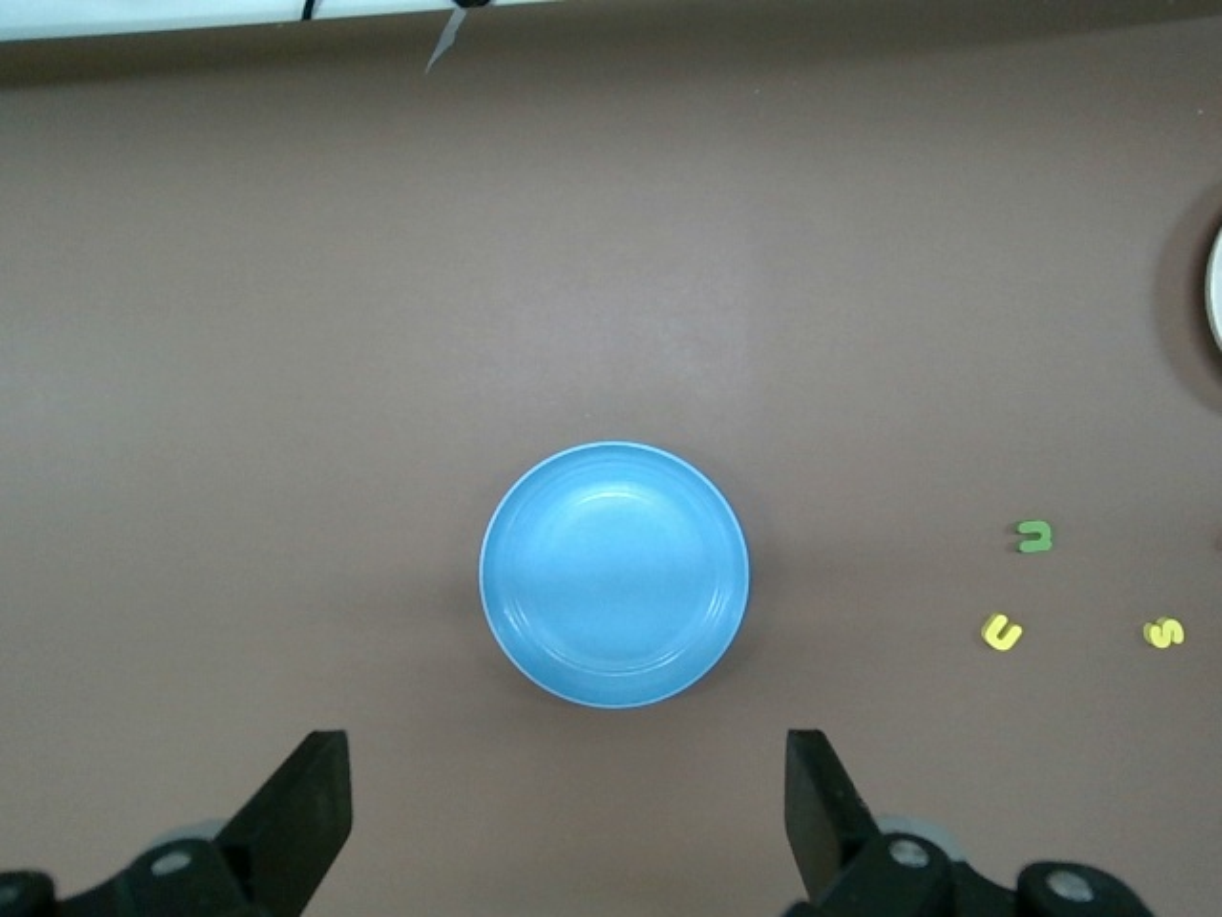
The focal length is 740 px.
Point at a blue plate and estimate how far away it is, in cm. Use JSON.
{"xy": [613, 562], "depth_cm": 56.2}
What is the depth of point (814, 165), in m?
0.551
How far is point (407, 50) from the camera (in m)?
0.553
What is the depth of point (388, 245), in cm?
55.9
